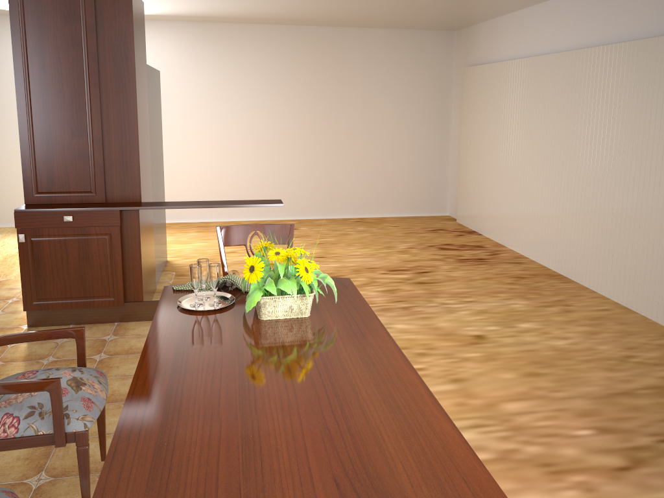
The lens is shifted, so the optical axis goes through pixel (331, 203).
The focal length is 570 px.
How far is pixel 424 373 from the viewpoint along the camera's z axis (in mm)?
3186

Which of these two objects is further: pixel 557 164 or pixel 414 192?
pixel 414 192

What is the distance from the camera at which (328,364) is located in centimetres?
156

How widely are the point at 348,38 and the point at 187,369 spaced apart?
6.31m

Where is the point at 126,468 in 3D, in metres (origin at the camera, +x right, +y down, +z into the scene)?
(-0.40, 0.51, 1.11)

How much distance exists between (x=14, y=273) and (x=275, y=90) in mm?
3652

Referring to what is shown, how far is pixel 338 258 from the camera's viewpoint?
5.58m

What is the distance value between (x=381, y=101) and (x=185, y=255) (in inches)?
131

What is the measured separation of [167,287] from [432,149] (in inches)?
234

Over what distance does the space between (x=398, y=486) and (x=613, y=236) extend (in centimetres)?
394

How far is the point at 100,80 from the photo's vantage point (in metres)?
3.71

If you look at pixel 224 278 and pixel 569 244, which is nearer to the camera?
pixel 224 278

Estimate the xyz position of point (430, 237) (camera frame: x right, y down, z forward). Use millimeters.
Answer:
(1129, 387, 6544)

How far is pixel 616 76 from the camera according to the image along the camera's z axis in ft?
14.2

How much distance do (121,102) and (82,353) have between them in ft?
7.20

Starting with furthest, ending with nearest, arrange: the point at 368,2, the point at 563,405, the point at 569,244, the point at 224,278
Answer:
1. the point at 368,2
2. the point at 569,244
3. the point at 563,405
4. the point at 224,278

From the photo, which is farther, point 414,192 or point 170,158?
point 414,192

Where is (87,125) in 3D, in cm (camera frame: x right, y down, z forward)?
(-159, -50, 373)

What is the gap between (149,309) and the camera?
3.88 metres

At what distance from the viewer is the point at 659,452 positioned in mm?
2472

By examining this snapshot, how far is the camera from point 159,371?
1.51 meters

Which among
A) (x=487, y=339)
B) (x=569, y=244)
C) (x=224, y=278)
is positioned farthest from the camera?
(x=569, y=244)

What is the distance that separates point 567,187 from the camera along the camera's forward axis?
5004 millimetres
